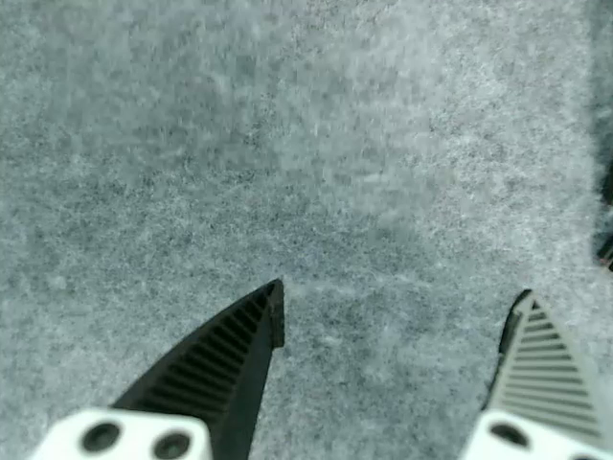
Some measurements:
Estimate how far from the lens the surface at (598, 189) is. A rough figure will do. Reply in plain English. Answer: The surface at (598, 189) sits about 0.15 meters away.
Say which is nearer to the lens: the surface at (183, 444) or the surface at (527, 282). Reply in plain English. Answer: Pretty sure it's the surface at (183, 444).
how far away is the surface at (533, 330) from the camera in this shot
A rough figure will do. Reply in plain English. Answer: I'd say 0.10 meters.
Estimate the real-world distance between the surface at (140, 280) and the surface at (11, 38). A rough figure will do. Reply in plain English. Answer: Looks like 0.10 meters.
